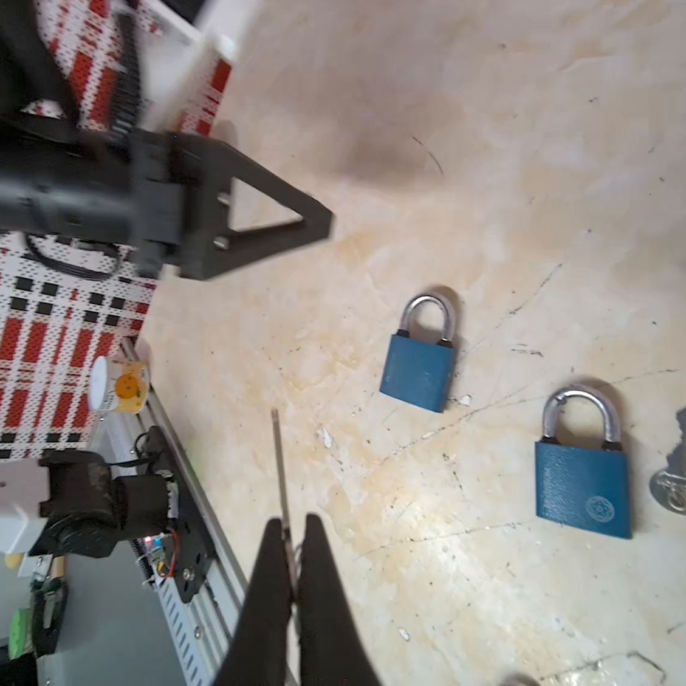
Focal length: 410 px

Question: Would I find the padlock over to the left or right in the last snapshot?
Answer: Right.

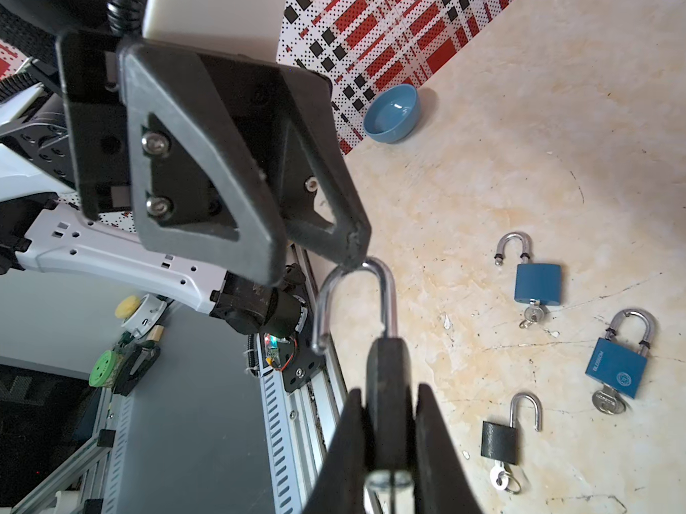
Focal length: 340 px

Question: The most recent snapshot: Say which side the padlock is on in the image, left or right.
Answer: Right.

